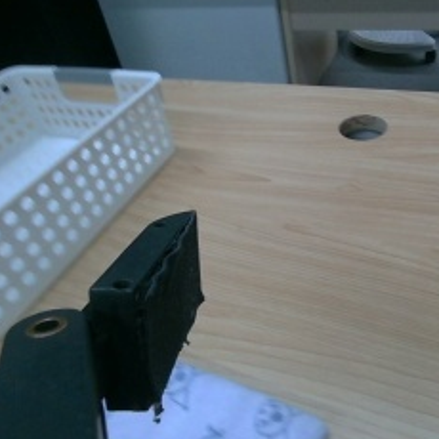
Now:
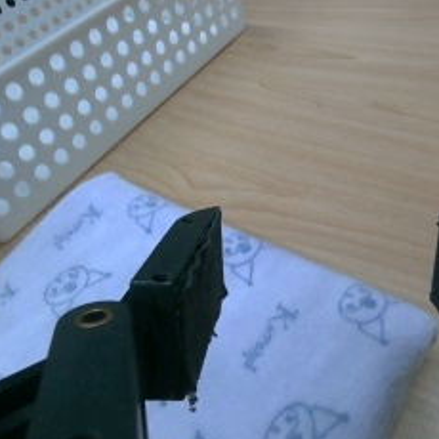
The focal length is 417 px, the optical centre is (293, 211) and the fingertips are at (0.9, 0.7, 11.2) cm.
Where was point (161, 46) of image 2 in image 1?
[113, 174]
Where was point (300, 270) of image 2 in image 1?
[225, 391]
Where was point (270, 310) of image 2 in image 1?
[201, 430]
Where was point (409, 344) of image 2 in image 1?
out of view
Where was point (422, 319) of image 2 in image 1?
[316, 428]
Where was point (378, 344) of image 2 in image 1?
out of view
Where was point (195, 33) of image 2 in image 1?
[142, 158]
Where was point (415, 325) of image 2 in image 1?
[311, 434]
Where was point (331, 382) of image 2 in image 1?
out of view
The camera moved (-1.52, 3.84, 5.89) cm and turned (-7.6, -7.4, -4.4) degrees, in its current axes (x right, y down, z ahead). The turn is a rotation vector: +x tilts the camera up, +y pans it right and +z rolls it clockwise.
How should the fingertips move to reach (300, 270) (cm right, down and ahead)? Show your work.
In image 1: (225, 391)
Lens distortion: small
With the camera's turn undone = (225, 391) rotated by (7.6, 7.4, 4.4) degrees = (271, 323)
Parallax in y = 323 - 270 = 53 px
Pixels from centre = 323 - 211 = 112 px
Depth = (focal length * move down - pixels from centre * move ahead) / parallax = (417 * 3.84 - 112 * 5.89) / 53 = (1601.28 - 659.68) / 53 = 941.6 / 53 = 17.8 cm
Right of the camera = (x - centre x) * depth / focal length = (300 - 293) * 17.8 / 417 = 0.3 cm
Down from the camera = (y - centre y) * depth / focal length = (270 - 211) * 17.8 / 417 = 2.5 cm
Offset = (right, down, depth) - fingertips = (0.3, 2.5, 17.8) - (0.9, 0.7, 11.2) = (-0.6, 1.8, 6.6) cm
Between the fingers? no
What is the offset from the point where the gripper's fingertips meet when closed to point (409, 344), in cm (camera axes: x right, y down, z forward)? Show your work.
In image 1: out of view, so can't triangulate
Depth by eye: about 13.9 cm
Right of the camera = (x - centre x) * depth / focal length = (409 - 293) * 13.9 / 417 = 3.9 cm
Down from the camera = (y - centre y) * depth / focal length = (344 - 211) * 13.9 / 417 = 4.4 cm
Offset = (right, down, depth) - fingertips = (3.9, 4.4, 13.9) - (0.9, 0.7, 11.2) = (3.0, 3.7, 2.7) cm
Between the fingers? no
